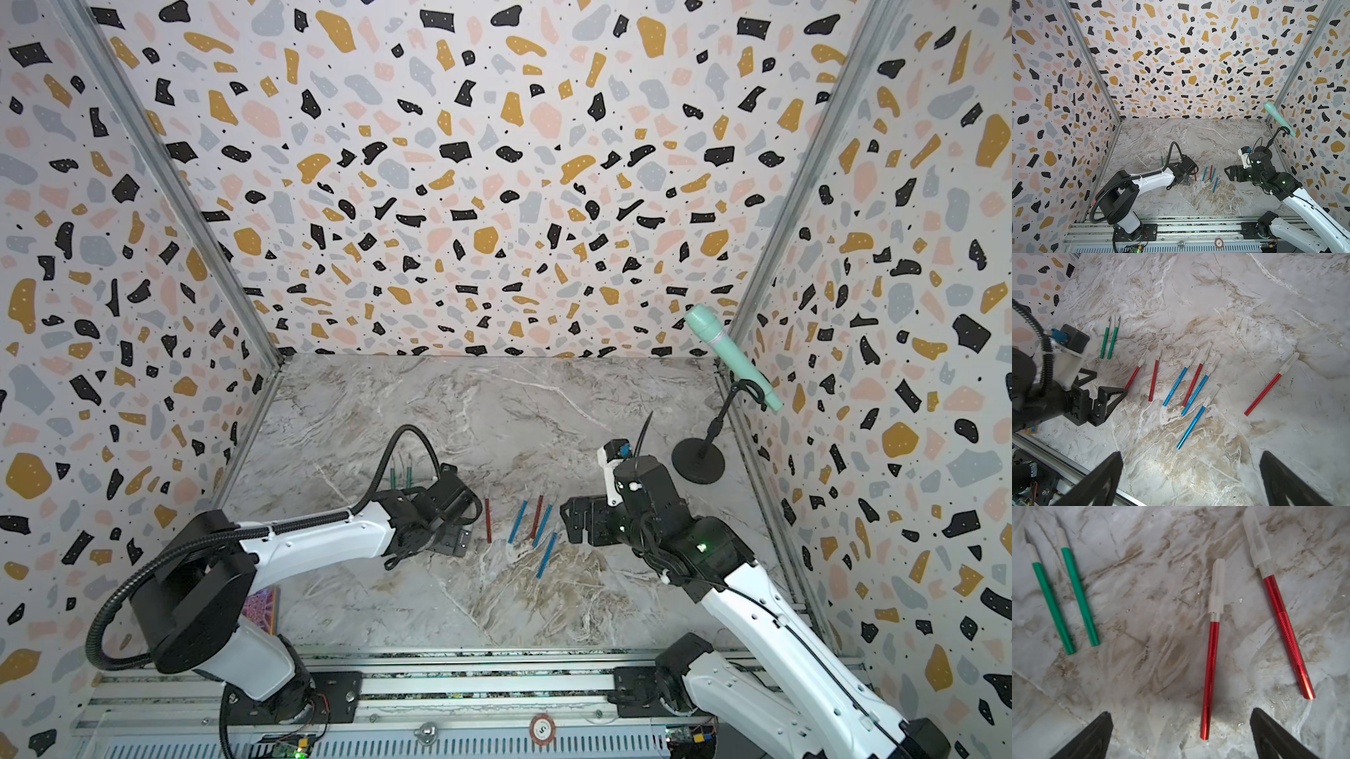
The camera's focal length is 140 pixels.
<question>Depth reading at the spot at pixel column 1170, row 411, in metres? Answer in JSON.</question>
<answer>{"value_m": 0.315}</answer>
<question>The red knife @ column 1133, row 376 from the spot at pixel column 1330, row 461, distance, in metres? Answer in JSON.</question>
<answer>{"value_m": 0.404}</answer>
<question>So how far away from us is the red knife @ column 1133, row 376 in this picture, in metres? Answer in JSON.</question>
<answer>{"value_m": 0.369}</answer>
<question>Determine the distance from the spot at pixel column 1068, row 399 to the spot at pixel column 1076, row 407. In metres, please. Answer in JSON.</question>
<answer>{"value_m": 0.017}</answer>
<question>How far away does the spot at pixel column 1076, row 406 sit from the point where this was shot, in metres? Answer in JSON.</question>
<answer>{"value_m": 0.256}</answer>
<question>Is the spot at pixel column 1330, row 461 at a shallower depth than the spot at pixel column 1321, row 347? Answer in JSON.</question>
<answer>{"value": true}</answer>
